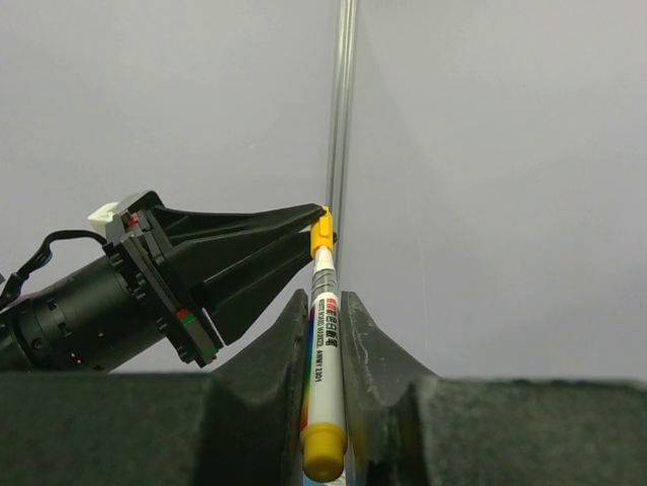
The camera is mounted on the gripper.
> Looking at this photo, what's the depth of the spot at pixel [613, 320]?
(a) 61 centimeters
(b) 128 centimeters
(c) 267 centimeters
(d) 557 centimeters
(a) 61 centimeters
> Checking: how far is the spot at pixel [66, 320] from my camera right now?
(a) 9 centimeters
(b) 33 centimeters
(c) 22 centimeters
(d) 14 centimeters
(c) 22 centimeters
> Could you estimate how far the spot at pixel [413, 351] is from the camera?
(a) 83 centimeters
(b) 44 centimeters
(a) 83 centimeters
> The spot at pixel [409, 187] is how far from the camera?
(a) 82 centimeters
(b) 115 centimeters
(a) 82 centimeters
